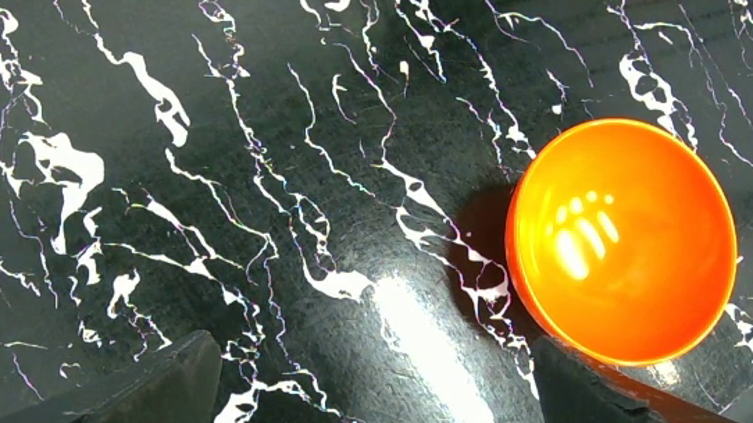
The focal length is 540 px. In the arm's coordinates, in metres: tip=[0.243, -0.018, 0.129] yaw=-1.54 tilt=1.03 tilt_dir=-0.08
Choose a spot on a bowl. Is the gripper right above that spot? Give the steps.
Bowl: at (623, 246)
Spot straight below the gripper: (335, 356)
Gap right in the image ≈ 0.141 m
Gap up in the image ≈ 0.057 m
Image right, in the arm's axes = (cos(yaw), sin(yaw)) = (cos(-1.54), sin(-1.54)) = (0.031, -1.000)
Image up, in the arm's axes = (-sin(yaw), cos(yaw)) = (1.000, 0.031)
Move = gap right · image right + gap up · image up = 0.141 · (0.031, -1.000) + 0.057 · (1.000, 0.031) = (0.061, -0.139) m
New position = tip + move = (0.243, -0.018) + (0.061, -0.139) = (0.304, -0.157) m
Distance to move = √(0.061² + (-0.139)²) = 0.152 m
Lined up (within 0.02 m)? 0.152 ≥ 0.02, so no
